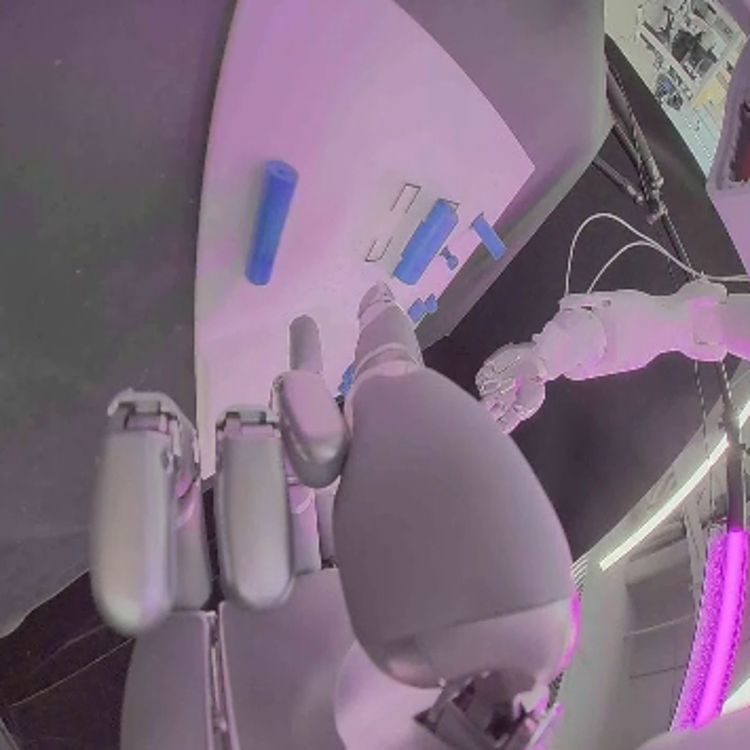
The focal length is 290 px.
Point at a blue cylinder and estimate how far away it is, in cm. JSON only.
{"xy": [279, 180], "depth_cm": 9.9}
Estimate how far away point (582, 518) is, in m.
0.87
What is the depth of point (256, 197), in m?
0.11
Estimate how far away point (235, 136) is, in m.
0.08
